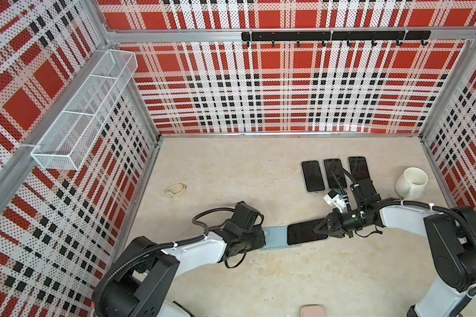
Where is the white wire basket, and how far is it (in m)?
(68, 137), 0.708 m
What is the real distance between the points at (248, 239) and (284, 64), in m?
0.624
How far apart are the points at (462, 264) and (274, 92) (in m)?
0.856
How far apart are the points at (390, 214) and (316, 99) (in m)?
0.632
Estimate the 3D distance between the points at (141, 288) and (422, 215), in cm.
52.0
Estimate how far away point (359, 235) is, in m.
0.808
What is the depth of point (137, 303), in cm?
43.8
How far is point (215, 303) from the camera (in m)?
0.818
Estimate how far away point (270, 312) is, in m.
0.801
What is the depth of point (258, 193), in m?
1.071
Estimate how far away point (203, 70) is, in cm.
103.7
